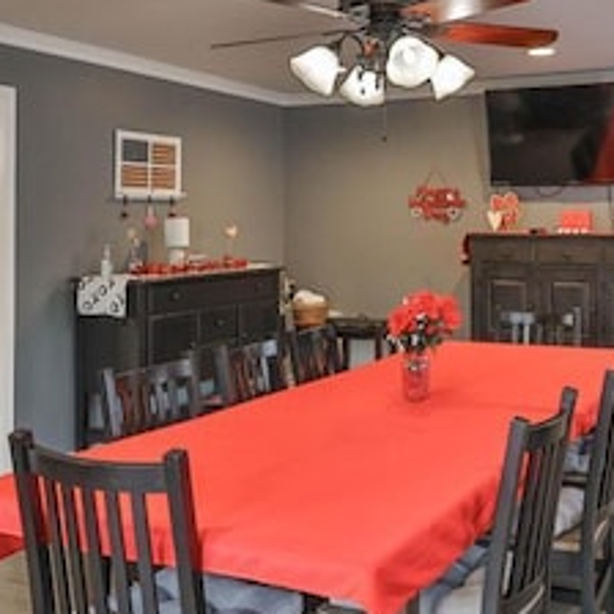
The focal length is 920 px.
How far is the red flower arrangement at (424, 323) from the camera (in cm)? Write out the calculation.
Opposite edges: (386, 319), (461, 319)
Real size ≈ 26.6 cm
Apparent size = 461 - 386 = 75 px
Distance from the camera = focal length · real size / apparent size = 920 · 26.6 / 75 = 326.3 cm
